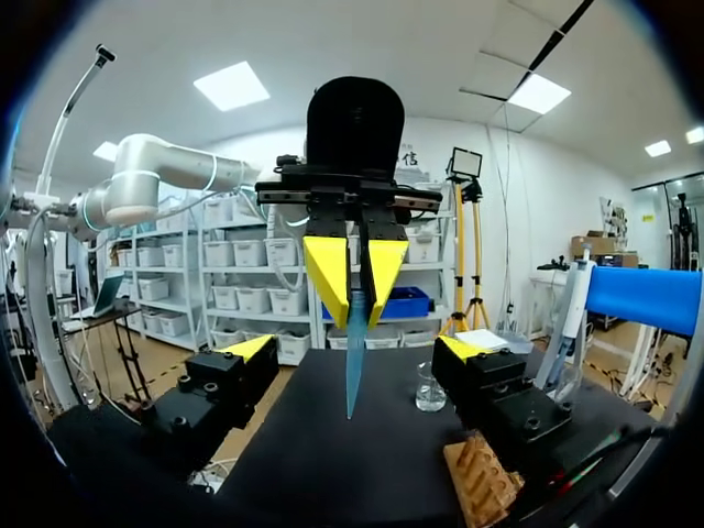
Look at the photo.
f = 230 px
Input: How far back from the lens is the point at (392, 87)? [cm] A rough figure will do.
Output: Roughly 178 cm
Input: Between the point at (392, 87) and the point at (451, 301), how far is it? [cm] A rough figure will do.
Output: Roughly 221 cm
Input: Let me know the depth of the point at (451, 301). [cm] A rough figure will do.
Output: Roughly 218 cm
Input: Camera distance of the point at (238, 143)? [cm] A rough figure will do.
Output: Roughly 241 cm
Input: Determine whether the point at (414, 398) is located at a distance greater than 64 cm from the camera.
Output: No
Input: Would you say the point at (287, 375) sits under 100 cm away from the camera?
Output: No
